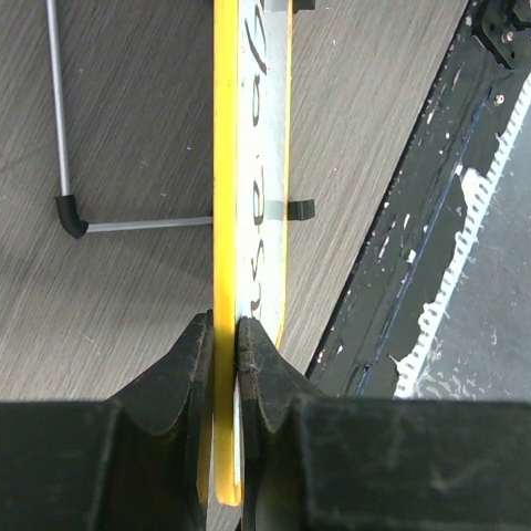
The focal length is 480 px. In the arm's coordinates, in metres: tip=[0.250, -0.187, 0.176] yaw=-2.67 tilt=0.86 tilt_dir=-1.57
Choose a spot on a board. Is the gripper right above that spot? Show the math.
Board: at (239, 135)
Where the gripper would land: (99, 266)
Offset right in the image ≈ -0.005 m (as if seen from straight overhead; perspective puts the point's pixel right of the landing spot)
Offset up in the image ≈ 0.055 m
Image right, in the arm's axes = (cos(yaw), sin(yaw)) = (cos(-2.67), sin(-2.67)) = (-0.891, -0.454)
Image up, in the arm's axes = (-sin(yaw), cos(yaw)) = (0.454, -0.891)
Move = offset right × image right + offset up × image up = -0.005 × (-0.891, -0.454) + 0.055 × (0.454, -0.891) = (0.029, -0.047) m
Goal = tip + move = (0.250, -0.187) + (0.029, -0.047) = (0.279, -0.234) m
Length of the move = √(0.029² + (-0.047)²) = 0.055 m
Lined up (within 0.02 m)? 0.055 ≥ 0.02, so no
